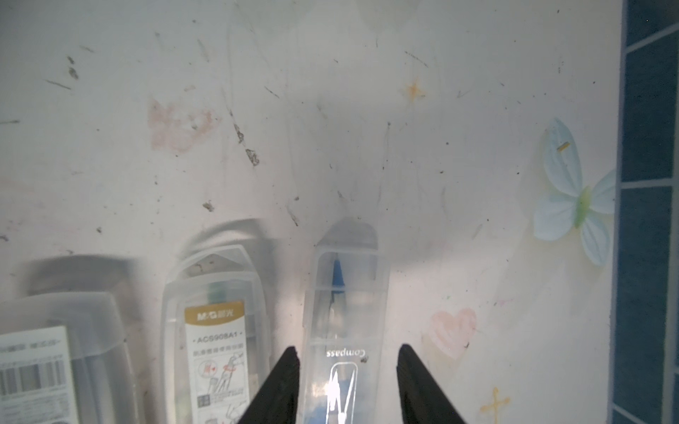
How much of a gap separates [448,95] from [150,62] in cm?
16.8

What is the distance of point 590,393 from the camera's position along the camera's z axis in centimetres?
20.1

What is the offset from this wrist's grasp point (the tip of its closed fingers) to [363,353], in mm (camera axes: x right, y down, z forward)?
(12, 26, 50)

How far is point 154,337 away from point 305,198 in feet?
0.323

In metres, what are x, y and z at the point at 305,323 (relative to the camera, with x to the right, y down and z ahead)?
(-0.021, 0.055, 0.135)

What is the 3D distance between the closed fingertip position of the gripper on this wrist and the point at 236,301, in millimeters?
56

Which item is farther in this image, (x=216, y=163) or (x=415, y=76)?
(x=415, y=76)

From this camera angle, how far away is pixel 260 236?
0.128m

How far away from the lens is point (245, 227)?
0.126m

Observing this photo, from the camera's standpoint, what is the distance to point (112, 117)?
0.110m

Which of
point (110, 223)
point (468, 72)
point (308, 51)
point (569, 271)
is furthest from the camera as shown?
point (569, 271)

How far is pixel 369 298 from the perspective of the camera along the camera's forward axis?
0.145m

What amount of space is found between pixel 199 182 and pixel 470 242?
17.0 centimetres

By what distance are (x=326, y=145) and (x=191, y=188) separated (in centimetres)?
7.3

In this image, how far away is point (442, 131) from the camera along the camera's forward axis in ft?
0.515

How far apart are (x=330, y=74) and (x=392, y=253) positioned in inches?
4.13

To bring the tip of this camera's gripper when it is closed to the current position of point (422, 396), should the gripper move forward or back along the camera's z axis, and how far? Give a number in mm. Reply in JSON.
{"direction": "back", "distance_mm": 27}

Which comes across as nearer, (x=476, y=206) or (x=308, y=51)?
(x=308, y=51)

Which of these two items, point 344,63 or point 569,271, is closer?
point 344,63

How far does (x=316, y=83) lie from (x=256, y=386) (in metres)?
0.152

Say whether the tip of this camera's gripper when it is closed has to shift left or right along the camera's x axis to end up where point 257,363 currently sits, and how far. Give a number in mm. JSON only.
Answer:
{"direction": "left", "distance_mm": 43}

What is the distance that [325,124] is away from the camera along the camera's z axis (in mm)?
136

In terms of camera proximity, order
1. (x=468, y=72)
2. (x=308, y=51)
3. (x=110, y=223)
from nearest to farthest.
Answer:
(x=110, y=223)
(x=308, y=51)
(x=468, y=72)

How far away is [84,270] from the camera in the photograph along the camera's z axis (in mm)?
109

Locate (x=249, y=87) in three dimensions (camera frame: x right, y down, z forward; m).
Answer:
(-0.049, -0.065, 0.125)

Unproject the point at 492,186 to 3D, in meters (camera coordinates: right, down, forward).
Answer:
(0.106, -0.022, 0.169)

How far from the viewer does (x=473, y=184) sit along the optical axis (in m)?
0.164
